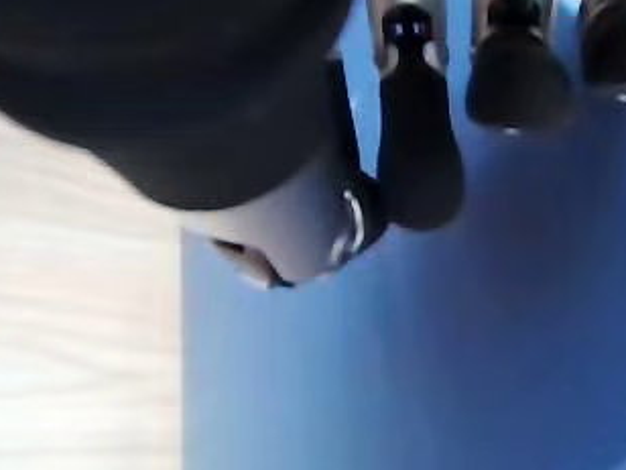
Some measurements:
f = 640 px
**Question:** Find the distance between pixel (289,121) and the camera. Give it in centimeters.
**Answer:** About 7.7 cm from the camera.

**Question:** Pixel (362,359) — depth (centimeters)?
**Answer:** That's 19.4 cm.

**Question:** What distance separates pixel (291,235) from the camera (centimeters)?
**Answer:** Depth: 10.0 cm.

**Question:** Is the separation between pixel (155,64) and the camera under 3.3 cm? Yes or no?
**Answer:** no

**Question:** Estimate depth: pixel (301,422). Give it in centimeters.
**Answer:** Depth: 21.9 cm.

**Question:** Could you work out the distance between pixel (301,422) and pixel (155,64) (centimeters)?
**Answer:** roughly 17.6 cm

